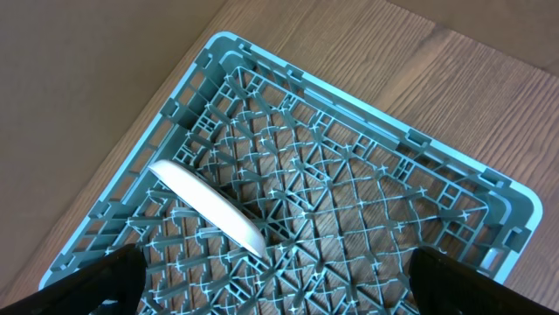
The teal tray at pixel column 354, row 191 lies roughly 364 millimeters from the fingertips.
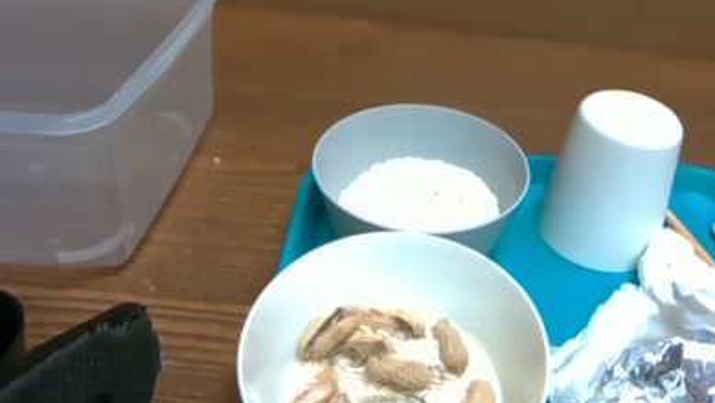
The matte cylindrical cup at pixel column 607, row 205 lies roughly 243 millimeters from the fingertips.
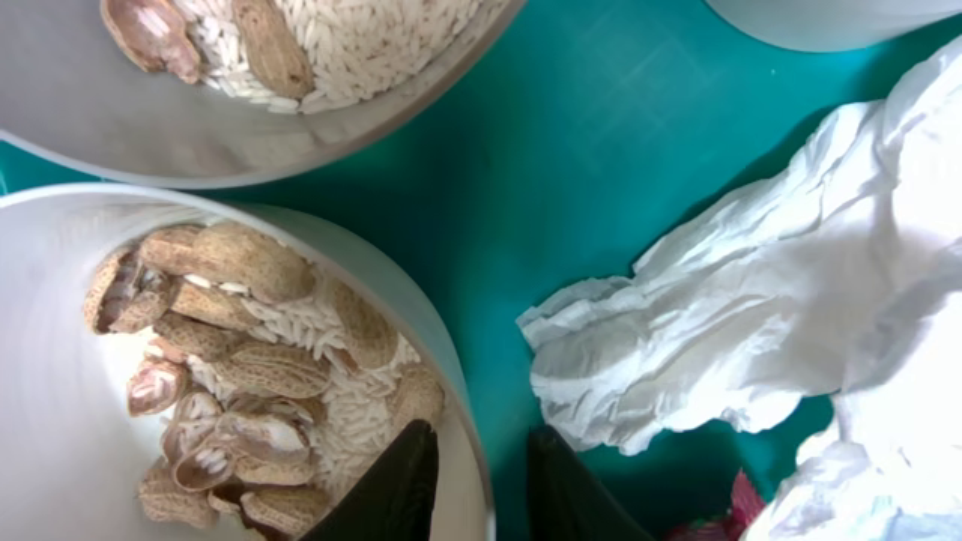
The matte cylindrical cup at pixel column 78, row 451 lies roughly 105 millimeters from the fingertips.
